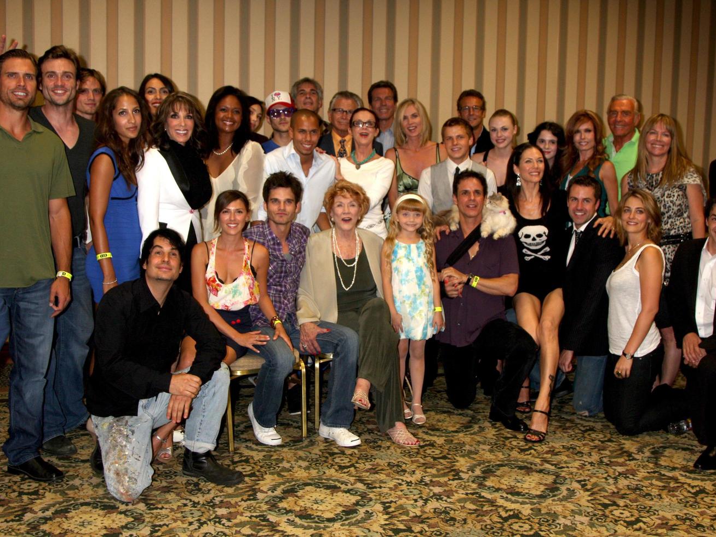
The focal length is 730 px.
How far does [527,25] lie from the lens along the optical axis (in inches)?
269

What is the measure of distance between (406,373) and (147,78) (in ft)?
7.74

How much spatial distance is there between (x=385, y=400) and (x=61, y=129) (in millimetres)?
1947

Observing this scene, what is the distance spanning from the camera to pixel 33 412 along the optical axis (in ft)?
9.63

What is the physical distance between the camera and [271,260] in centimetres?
368

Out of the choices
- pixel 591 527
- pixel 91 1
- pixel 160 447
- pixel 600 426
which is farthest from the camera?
pixel 91 1

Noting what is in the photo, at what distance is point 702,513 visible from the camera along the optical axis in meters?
2.71

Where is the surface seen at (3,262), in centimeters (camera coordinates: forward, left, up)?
(279, 135, 2)

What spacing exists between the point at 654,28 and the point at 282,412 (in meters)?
5.59

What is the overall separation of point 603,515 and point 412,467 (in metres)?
0.83

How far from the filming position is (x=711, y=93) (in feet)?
24.2

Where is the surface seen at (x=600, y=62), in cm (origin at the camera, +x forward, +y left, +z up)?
(706, -237, 202)

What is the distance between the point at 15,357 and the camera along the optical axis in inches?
115

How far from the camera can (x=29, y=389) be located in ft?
9.61

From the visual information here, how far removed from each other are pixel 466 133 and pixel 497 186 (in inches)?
15.7

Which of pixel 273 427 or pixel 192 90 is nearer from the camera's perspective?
pixel 273 427

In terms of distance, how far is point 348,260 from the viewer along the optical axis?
379 cm

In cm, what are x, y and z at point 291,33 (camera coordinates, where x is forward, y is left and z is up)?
(631, 57, 203)

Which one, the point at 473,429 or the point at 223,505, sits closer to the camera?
the point at 223,505

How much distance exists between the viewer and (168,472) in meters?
3.09

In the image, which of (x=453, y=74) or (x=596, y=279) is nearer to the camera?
(x=596, y=279)

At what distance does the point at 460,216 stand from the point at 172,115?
5.33 feet

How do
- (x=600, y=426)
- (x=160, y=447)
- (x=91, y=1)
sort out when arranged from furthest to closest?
1. (x=91, y=1)
2. (x=600, y=426)
3. (x=160, y=447)
